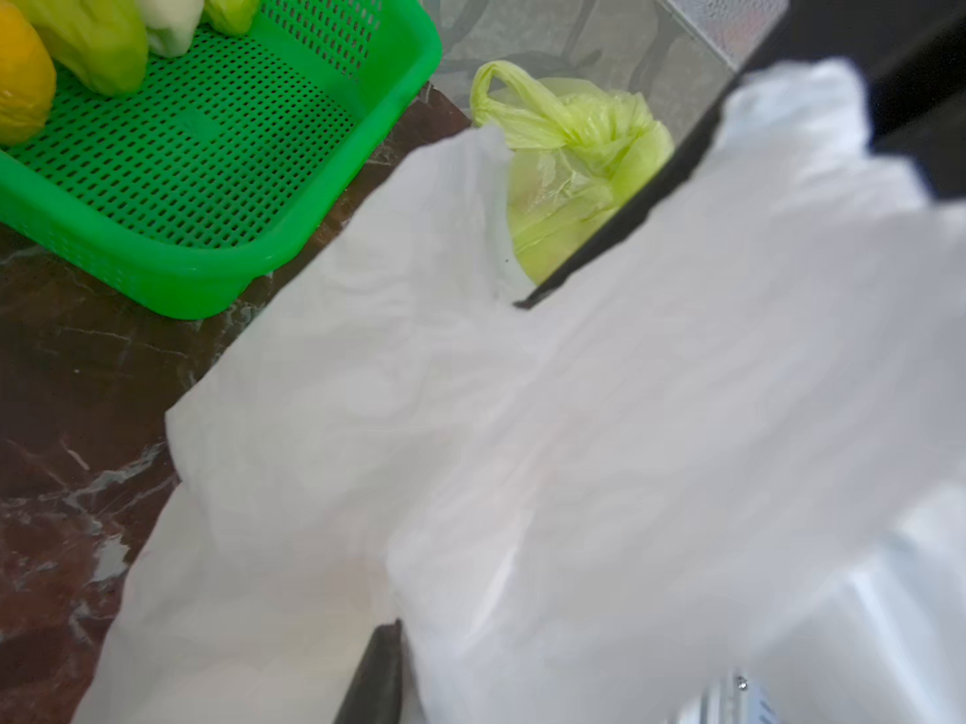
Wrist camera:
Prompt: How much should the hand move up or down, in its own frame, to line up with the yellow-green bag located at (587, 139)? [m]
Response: Up by 0.098 meters.

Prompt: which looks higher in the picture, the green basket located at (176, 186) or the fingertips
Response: The green basket located at (176, 186).

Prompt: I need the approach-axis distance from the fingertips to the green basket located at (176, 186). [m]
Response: 0.286 meters.

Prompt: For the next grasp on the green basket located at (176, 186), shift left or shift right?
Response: Left.

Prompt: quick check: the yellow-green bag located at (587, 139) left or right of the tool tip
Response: Right.

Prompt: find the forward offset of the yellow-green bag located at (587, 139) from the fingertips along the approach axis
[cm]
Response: 33.2 centimeters.

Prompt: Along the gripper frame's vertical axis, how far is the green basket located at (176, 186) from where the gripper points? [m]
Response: Up by 0.069 meters.

